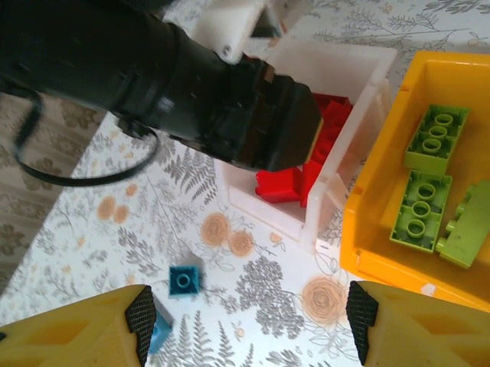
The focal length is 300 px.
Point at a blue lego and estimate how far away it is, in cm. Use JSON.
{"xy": [184, 277], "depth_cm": 33.5}
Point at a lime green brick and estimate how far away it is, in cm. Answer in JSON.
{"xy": [429, 152], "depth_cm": 23.9}
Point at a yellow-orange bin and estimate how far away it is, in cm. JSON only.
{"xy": [439, 78], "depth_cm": 23.3}
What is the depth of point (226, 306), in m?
0.316
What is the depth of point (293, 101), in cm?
18.5
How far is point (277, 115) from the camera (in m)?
0.184
